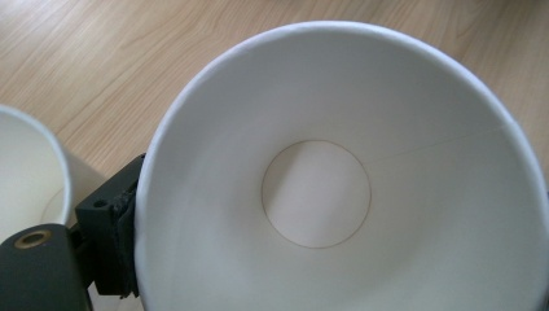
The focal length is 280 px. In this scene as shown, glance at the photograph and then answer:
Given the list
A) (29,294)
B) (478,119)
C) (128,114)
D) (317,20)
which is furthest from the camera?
(317,20)

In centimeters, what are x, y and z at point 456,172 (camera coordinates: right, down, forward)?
(5.3, 0.5, 8.1)

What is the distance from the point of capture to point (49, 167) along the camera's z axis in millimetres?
150

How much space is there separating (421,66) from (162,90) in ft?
0.601

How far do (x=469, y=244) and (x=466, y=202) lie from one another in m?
0.011

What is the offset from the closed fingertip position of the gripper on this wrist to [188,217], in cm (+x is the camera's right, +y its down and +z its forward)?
(-3.6, 1.1, -2.9)

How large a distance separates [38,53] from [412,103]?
0.255 meters

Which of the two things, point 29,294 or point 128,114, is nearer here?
point 29,294

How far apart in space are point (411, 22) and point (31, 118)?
27.3cm

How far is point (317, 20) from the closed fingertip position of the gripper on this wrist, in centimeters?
17.5

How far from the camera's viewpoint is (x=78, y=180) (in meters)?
0.104

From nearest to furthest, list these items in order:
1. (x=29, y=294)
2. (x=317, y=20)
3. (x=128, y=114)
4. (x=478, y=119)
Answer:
(x=29, y=294), (x=478, y=119), (x=128, y=114), (x=317, y=20)

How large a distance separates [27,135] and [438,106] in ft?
0.484

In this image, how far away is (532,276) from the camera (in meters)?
0.062

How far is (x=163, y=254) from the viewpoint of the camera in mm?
73

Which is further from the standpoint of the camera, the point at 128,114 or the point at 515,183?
the point at 128,114

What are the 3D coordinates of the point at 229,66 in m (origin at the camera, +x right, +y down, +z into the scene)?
(-0.011, -0.023, 0.072)

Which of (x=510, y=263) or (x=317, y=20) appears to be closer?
(x=510, y=263)

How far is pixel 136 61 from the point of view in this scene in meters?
0.211

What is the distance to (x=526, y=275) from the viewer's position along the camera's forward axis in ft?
0.206

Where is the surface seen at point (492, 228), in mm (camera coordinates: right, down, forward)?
(56, 19, 72)

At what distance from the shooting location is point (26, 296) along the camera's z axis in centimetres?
4.7

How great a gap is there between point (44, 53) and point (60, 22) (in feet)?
0.094

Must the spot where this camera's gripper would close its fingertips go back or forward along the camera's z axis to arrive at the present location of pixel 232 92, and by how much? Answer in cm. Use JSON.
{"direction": "back", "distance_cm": 3.3}

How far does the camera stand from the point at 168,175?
0.242ft

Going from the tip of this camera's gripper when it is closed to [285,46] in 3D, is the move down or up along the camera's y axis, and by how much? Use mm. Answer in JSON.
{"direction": "up", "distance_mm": 36}

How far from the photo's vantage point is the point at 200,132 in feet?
0.263
